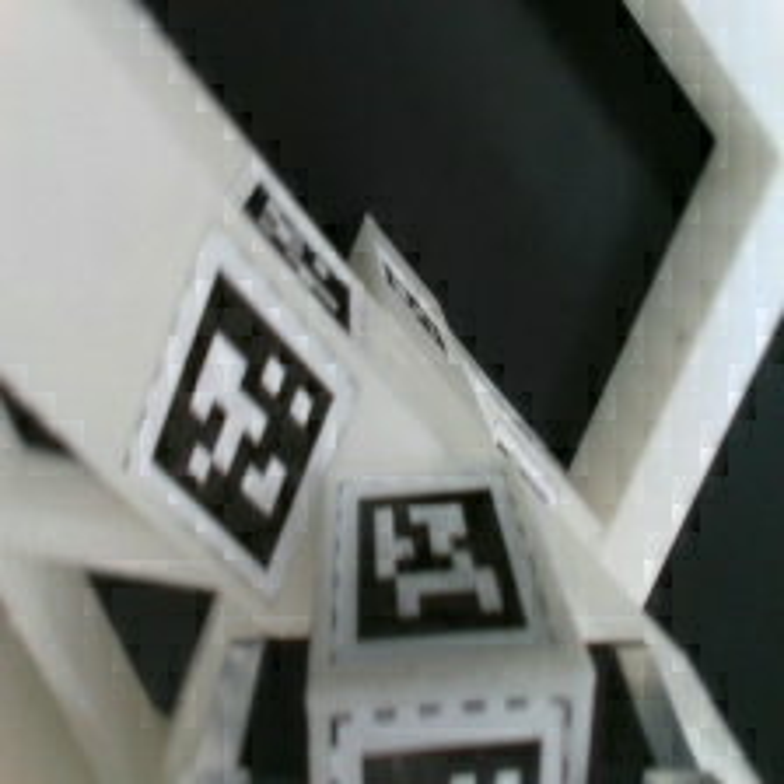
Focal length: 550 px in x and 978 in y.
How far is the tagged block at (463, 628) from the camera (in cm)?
6.2
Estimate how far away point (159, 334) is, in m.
0.082
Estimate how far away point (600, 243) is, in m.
0.185
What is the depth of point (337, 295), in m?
0.094
